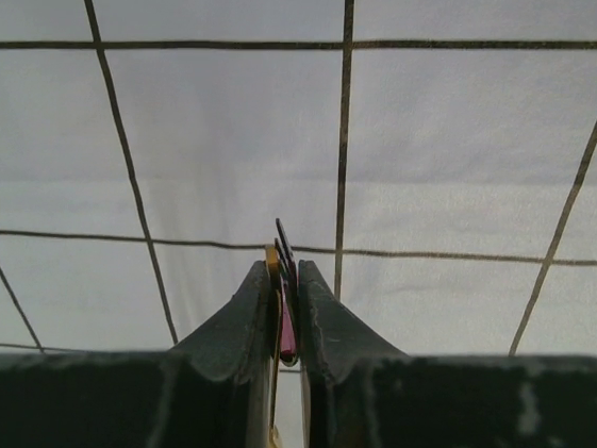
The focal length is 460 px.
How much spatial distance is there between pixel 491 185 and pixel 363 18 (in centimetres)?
7.5

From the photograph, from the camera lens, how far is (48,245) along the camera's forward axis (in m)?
0.208

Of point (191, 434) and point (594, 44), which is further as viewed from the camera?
point (594, 44)

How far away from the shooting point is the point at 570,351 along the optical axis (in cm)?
21.0

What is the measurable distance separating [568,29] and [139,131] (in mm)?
144

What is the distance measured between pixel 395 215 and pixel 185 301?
109 mm

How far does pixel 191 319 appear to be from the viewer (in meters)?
0.227

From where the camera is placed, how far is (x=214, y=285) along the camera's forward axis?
0.691 feet

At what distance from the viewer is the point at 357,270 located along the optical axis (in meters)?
0.196

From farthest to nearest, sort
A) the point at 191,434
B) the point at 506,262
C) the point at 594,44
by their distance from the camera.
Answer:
the point at 506,262 > the point at 594,44 > the point at 191,434

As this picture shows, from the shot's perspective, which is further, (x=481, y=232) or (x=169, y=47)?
(x=481, y=232)

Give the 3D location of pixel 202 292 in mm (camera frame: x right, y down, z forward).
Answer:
(-45, 32, 214)

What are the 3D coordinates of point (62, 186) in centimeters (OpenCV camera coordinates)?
(-9.8, -1.5, 18.6)

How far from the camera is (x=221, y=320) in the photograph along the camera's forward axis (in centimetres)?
9.3

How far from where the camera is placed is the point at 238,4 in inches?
5.41

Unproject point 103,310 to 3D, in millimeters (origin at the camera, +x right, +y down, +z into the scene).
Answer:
(-99, 44, 231)

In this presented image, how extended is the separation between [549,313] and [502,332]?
0.070 ft

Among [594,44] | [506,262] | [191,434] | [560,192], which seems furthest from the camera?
[506,262]

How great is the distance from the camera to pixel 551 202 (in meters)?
0.166

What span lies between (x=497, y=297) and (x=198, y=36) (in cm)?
15.7

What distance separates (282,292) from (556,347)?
16.0cm

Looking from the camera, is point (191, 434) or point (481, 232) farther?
point (481, 232)

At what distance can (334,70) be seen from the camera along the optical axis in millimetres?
146
